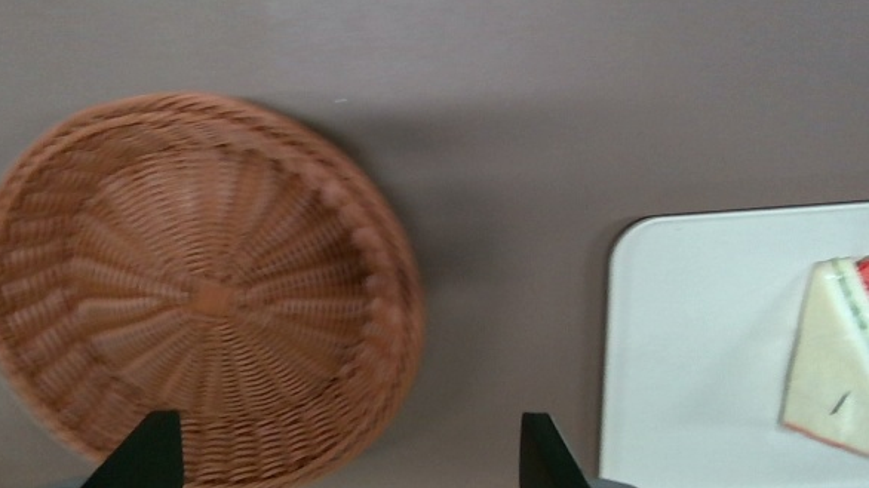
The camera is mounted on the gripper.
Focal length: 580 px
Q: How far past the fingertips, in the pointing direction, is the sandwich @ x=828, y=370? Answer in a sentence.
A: The sandwich @ x=828, y=370 lies ahead of the gripper tips, along the gripper axis, by 250 millimetres.
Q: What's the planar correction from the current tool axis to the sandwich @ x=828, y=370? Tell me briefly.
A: You'd move 334 millimetres to the right and 90 millimetres down.
